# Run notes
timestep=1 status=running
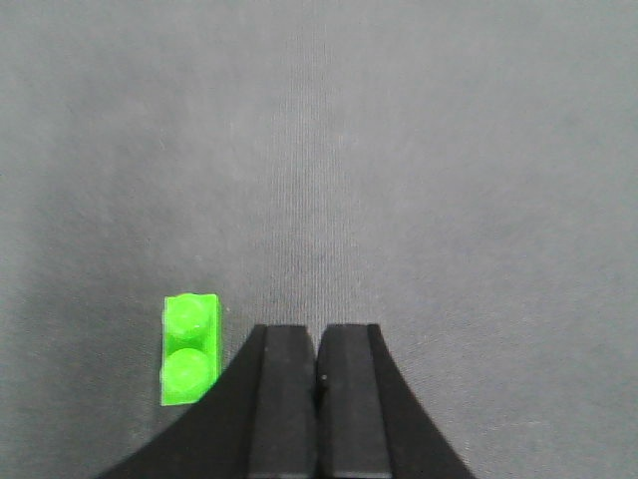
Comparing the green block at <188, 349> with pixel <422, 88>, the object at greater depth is pixel <422, 88>.
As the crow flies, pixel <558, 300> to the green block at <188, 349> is 0.27 meters.
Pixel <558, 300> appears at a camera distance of 0.37 meters.
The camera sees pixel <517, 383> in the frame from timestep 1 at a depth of 0.34 meters.
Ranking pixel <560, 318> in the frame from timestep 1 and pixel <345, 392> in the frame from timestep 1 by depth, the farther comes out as pixel <560, 318> in the frame from timestep 1.
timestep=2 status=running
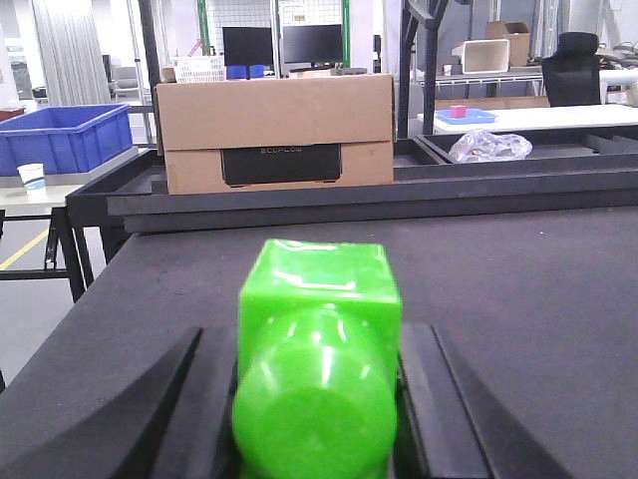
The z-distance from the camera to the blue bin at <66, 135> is 1.44 meters.
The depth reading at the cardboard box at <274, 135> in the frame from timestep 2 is 0.95 meters.
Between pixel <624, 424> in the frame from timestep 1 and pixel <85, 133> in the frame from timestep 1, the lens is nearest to pixel <624, 424> in the frame from timestep 1.
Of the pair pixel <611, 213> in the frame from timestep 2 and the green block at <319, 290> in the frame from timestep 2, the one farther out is pixel <611, 213> in the frame from timestep 2.
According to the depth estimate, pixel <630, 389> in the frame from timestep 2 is 0.51 meters from the camera.
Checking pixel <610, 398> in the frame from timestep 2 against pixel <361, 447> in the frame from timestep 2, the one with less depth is pixel <361, 447> in the frame from timestep 2.
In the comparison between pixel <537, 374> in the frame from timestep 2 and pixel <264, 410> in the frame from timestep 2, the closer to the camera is pixel <264, 410> in the frame from timestep 2.
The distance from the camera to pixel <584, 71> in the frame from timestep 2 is 2.72 meters.
